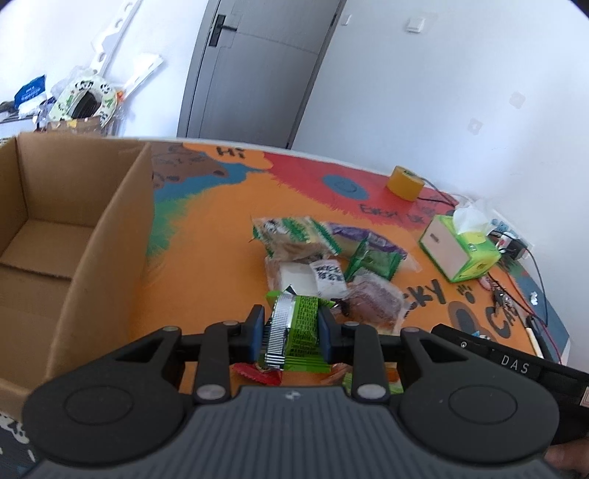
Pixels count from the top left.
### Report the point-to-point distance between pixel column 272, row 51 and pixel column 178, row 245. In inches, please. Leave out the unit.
70.7

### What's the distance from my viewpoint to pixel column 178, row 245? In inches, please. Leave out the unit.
10.2

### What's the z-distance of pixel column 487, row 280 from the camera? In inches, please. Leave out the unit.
16.3

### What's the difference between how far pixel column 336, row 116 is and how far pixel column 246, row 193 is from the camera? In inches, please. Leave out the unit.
44.2

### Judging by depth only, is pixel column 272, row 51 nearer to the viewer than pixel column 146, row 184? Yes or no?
No.

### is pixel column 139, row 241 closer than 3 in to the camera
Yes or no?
No.

